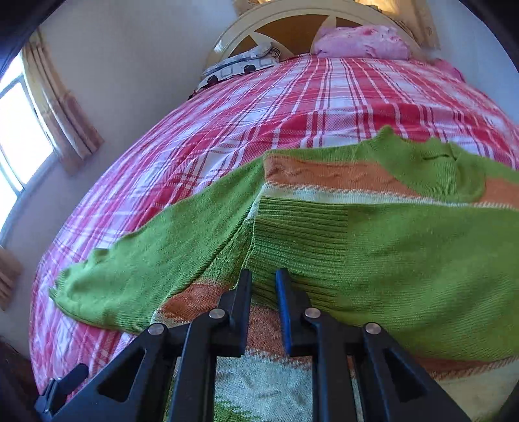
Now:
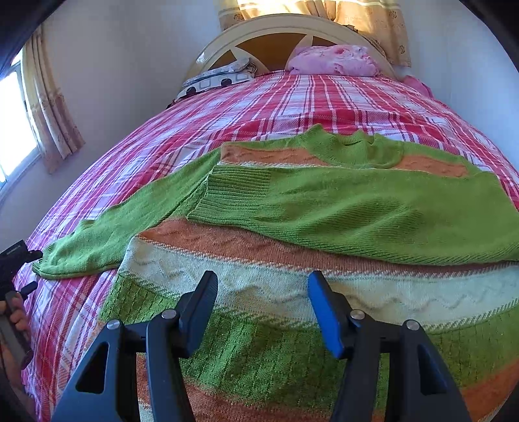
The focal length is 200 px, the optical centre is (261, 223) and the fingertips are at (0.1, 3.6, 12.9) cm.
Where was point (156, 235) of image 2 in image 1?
[187, 309]
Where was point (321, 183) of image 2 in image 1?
[418, 237]
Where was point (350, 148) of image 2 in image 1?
[433, 166]
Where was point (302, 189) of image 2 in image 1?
[394, 247]
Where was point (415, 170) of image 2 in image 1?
[504, 206]
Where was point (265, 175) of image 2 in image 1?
[339, 219]
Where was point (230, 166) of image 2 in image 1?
[283, 196]
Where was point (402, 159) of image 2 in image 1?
[485, 185]
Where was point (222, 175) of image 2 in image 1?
[276, 220]
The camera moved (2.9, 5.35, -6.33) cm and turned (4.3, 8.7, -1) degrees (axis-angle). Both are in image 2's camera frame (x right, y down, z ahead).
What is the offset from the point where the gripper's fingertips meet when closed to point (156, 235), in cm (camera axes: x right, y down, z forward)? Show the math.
Match in image 1: (187, 309)
Lens distortion: too large to triangulate
Depth by eye ≈ 16.5 cm
Right of the camera ≈ -9.7 cm
Down from the camera ≈ 1.1 cm
From the fingertips = (right, down, depth) − fingertips = (-9.7, 1.1, 16.5) − (0.1, 3.6, 12.9) = (-9.8, -2.5, 3.6) cm
Between the fingers? no
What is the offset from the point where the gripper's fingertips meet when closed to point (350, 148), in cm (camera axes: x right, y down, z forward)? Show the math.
Match in image 1: (433, 166)
Lens distortion: noticeable, but triangulation still works here
Without the rotation = (433, 166) rotated by (-4.3, -8.7, 1) degrees = (384, 189)
Parallax in y = 189 − 148 = 41 px
Pixels from centre = 189 − 223 = -34 px
Depth = (focal length × move down − pixels from centre × move ahead) ÷ parallax = (200 × 5.35 − (-34) × (-6.33)) ÷ 41 = (1070 − 215.22) ÷ 41 = 854.78 ÷ 41 = 20.8 cm
Right of the camera ≈ 10.5 cm
Down from the camera ≈ -9.0 cm
From the fingertips = (right, down, depth) − fingertips = (10.5, -9.0, 20.8) − (0.1, 3.6, 12.9) = (10.4, -12.6, 7.9) cm
Between the fingers? no
